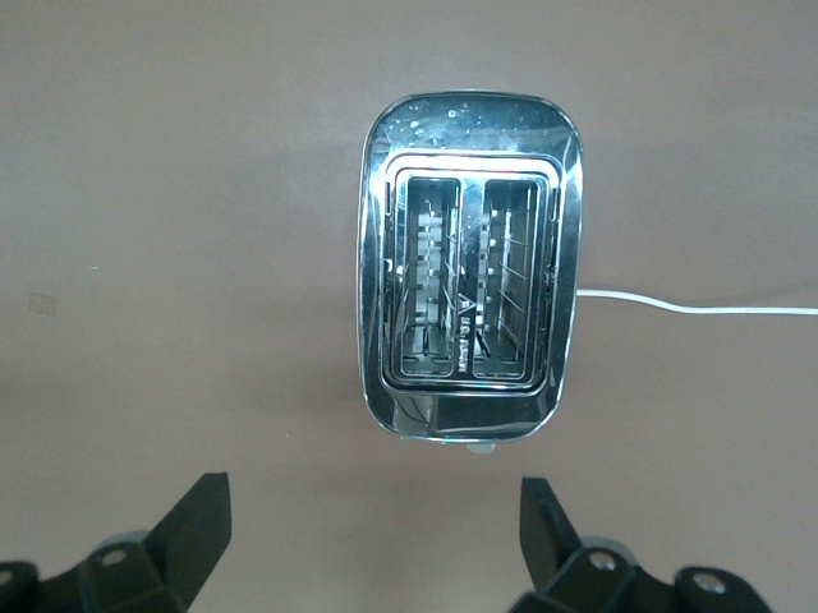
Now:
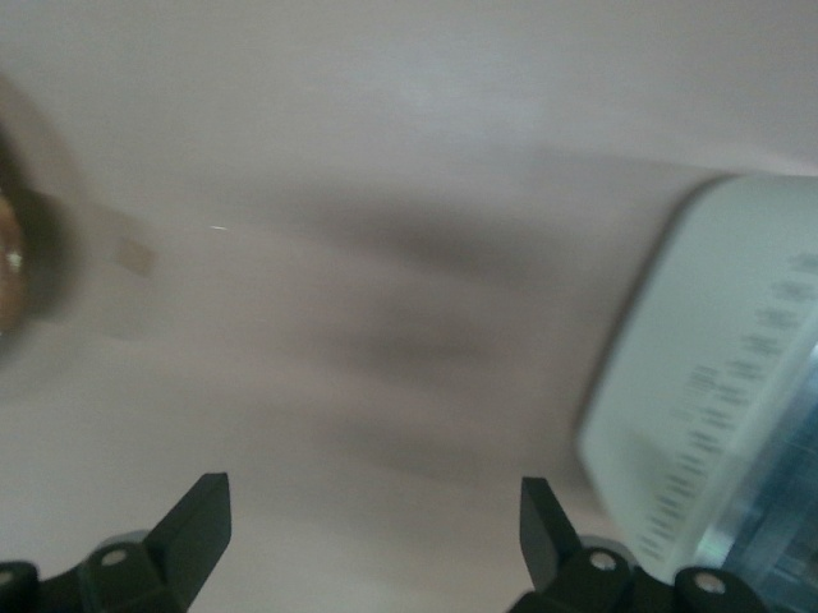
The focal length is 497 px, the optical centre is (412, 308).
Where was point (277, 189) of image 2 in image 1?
[126, 231]
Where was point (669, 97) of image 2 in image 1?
[351, 102]
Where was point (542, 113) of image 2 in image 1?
[276, 134]
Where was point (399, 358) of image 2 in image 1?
[242, 325]
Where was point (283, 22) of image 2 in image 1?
[99, 125]
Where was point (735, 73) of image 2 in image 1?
[385, 76]
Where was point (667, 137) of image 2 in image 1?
[360, 126]
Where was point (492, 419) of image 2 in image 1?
[321, 352]
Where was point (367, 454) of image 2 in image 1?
[244, 405]
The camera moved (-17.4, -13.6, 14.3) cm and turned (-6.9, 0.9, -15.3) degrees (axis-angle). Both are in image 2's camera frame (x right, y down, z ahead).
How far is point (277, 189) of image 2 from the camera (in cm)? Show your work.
Match in image 1: (126, 231)
Lens distortion: small
With the camera's turn undone = (126, 231) rotated by (6.9, -0.9, 15.3) degrees = (145, 90)
Shift in x = 145 - 277 = -132 px
Pixels from centre = 145 - 412 = -267 px
Depth = (focal length * move right - pixels from centre * move ahead) / shift = (497 * (-17.4) - (-267) * 14.3) / (-132) = (-8647.8 - (-3818.1)) / (-132) = -4829.7 / (-132) = 36.6 cm
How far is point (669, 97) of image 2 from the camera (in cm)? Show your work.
Match in image 1: (351, 102)
Lens distortion: small
With the camera's turn undone = (351, 102) rotated by (6.9, -0.9, 15.3) degrees = (408, 17)
Shift in x = 408 - 669 = -261 px
Pixels from centre = 408 - 412 = -4 px
Depth = (focal length * move right - pixels from centre * move ahead) / shift = (497 * (-17.4) - (-4) * 14.3) / (-261) = (-8647.8 - (-57.2)) / (-261) = -8590.6 / (-261) = 32.9 cm
